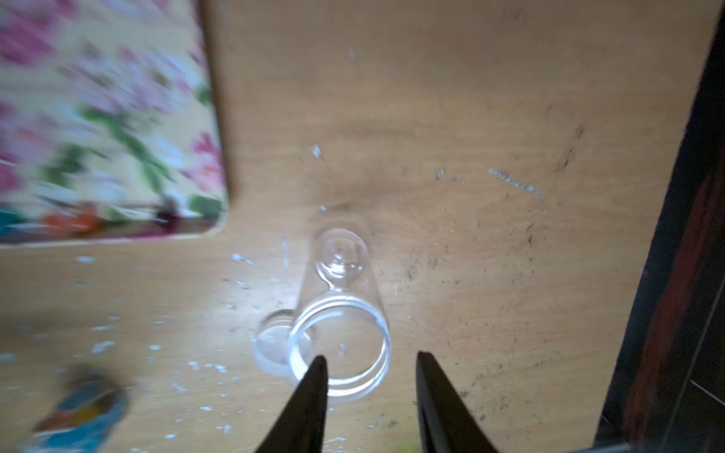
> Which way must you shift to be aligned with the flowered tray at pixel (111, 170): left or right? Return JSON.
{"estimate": "left"}
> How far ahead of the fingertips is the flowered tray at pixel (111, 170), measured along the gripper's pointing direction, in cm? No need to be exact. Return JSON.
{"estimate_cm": 12}
